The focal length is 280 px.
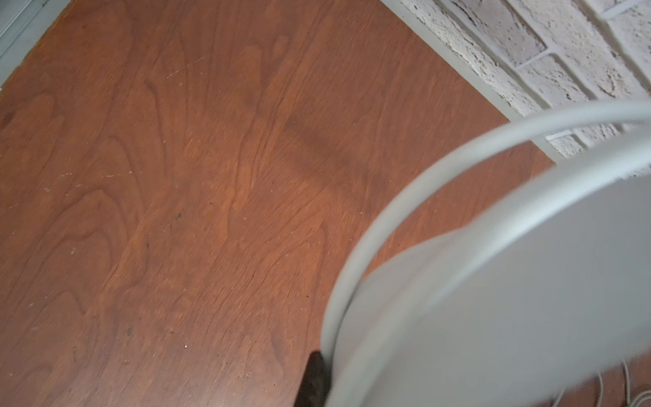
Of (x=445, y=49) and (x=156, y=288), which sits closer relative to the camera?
(x=156, y=288)

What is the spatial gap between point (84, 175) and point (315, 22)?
250 mm

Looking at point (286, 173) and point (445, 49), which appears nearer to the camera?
point (286, 173)

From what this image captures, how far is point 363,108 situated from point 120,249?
0.258m

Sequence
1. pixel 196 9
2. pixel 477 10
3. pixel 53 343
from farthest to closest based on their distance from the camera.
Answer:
pixel 477 10, pixel 196 9, pixel 53 343

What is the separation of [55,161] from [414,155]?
33.3cm

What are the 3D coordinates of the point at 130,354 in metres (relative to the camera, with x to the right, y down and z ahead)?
(-0.155, 0.112, 0.227)

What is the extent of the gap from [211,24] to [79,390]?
0.989ft

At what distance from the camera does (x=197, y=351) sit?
0.243 meters

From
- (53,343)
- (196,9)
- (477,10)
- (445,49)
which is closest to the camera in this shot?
(53,343)

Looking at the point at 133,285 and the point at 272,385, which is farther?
the point at 272,385

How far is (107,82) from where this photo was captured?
233 millimetres

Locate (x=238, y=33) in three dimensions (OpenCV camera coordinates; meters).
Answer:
(-0.083, -0.151, 0.269)

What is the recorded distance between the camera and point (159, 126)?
24.3 centimetres

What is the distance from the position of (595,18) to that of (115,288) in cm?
51.0

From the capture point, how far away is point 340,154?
297 mm

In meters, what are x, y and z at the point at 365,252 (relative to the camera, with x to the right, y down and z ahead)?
(0.013, 0.015, 0.091)

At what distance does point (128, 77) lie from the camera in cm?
23.8

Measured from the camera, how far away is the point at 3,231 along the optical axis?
0.679 ft

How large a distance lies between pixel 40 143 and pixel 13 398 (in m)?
0.173

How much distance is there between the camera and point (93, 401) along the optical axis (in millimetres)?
218

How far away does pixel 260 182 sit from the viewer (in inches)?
10.56

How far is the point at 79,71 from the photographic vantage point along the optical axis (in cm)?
22.7
